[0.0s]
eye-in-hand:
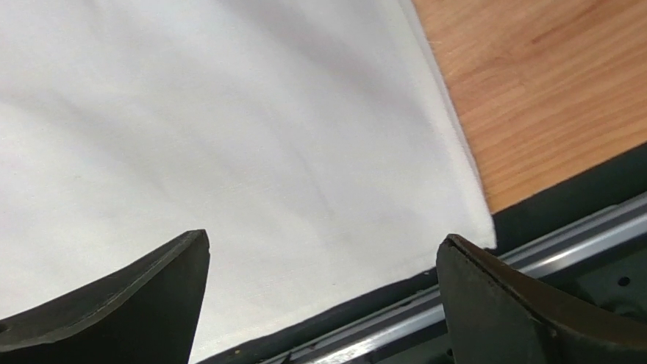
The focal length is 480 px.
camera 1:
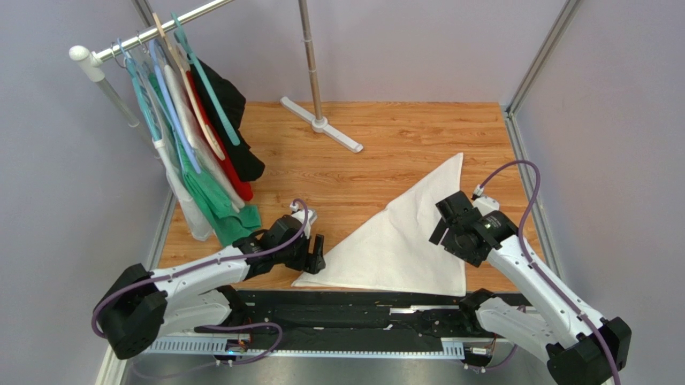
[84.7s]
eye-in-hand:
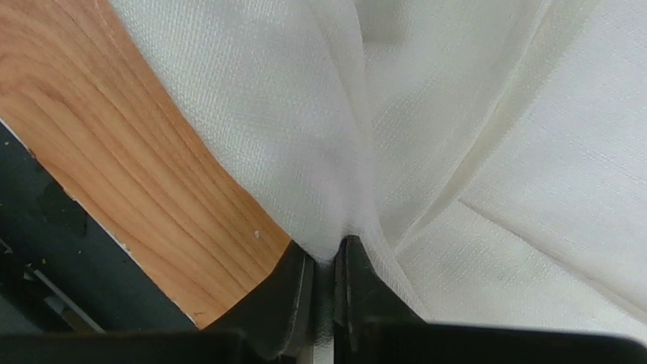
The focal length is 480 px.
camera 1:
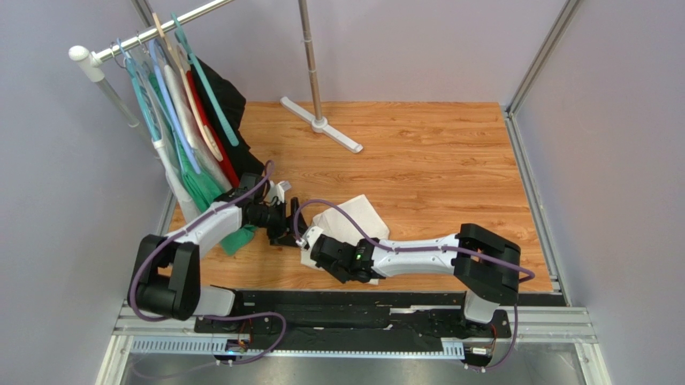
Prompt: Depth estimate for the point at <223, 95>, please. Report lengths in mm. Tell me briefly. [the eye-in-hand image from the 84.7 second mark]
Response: Looks like 116 mm.

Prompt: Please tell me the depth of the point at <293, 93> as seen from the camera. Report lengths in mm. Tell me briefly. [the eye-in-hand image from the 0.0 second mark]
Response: Looks like 233 mm.

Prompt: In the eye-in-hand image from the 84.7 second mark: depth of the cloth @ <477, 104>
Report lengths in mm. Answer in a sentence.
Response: I'd estimate 153 mm.

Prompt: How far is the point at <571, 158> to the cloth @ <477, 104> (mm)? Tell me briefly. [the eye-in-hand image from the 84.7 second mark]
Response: Looks like 41 mm.

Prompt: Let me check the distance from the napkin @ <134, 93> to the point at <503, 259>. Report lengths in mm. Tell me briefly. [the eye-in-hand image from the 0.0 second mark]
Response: Around 223 mm.

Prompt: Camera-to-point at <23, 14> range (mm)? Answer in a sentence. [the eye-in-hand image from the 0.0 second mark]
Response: It's about 224 mm away.

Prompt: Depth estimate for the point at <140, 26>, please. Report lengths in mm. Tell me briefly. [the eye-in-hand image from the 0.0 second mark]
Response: Approximately 224 mm.

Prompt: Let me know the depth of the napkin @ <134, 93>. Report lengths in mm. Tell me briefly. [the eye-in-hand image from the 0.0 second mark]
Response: 237 mm from the camera.

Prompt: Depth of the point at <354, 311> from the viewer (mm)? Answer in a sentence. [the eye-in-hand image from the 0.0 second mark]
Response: It's roughly 294 mm from the lens.

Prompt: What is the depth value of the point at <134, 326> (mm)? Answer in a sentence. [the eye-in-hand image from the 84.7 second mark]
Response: I'd say 184 mm.

